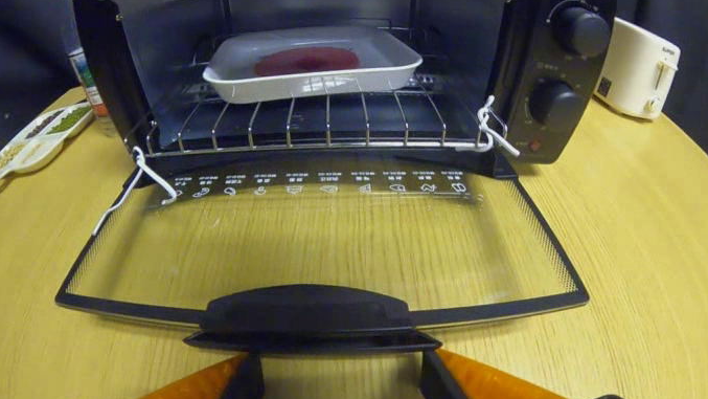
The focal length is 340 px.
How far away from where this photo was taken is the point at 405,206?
0.23 m

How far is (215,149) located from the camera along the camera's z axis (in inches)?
9.03

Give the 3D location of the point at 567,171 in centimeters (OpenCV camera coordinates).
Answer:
(19.4, -3.2, 26.9)

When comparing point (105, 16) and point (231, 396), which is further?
point (105, 16)

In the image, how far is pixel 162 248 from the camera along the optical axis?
197mm

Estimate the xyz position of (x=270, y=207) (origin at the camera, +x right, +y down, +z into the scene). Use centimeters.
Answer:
(-5.6, 0.6, 22.5)

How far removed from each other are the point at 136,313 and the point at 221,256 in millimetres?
69

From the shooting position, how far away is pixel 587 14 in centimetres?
13.8

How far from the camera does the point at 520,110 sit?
20.6 cm

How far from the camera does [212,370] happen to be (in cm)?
11.4

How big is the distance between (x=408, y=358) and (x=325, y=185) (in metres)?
0.14

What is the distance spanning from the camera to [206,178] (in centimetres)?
24.4

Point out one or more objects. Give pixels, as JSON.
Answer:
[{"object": "wire rack", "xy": [312, 123]}, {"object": "toaster oven", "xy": [343, 51]}, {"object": "door handle", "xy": [312, 316]}, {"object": "wooden table", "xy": [656, 267]}]

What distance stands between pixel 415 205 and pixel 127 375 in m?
0.22

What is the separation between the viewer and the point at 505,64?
184mm

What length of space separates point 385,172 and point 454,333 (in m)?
0.14

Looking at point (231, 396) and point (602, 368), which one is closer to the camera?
point (231, 396)
